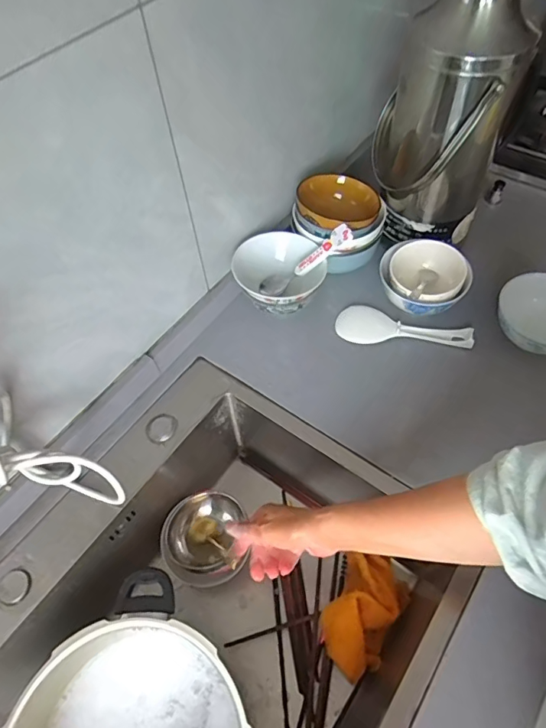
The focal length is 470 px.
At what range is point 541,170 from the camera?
0.872 metres

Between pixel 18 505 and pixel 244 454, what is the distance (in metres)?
0.353

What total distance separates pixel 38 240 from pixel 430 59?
1.561 feet

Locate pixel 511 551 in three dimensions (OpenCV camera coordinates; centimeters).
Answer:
(19.2, 15.1, 37.7)

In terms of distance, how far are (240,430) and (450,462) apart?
0.311 m

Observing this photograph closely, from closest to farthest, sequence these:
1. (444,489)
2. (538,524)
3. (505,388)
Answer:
(538,524) < (444,489) < (505,388)

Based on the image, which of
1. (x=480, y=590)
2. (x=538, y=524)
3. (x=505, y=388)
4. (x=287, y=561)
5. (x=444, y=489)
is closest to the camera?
(x=538, y=524)

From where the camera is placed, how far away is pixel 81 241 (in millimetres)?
473

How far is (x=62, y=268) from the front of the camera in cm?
46.4

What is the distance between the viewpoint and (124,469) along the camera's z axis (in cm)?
60.0

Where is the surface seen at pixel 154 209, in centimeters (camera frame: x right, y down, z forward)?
(-13.5, -17.7, 53.4)

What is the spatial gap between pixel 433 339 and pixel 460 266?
0.111 metres

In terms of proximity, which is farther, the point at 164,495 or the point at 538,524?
the point at 164,495

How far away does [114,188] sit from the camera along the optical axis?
1.548ft

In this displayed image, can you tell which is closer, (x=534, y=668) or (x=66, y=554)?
(x=534, y=668)

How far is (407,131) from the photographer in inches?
25.72

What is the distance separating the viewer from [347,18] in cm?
66.9

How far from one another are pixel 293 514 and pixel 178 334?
313mm

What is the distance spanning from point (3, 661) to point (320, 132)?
0.859m

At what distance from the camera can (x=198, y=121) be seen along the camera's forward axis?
523 mm

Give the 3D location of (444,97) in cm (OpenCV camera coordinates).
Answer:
(21.3, -33.0, 57.9)

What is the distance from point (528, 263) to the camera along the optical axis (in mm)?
972

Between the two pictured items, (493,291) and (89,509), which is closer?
(89,509)
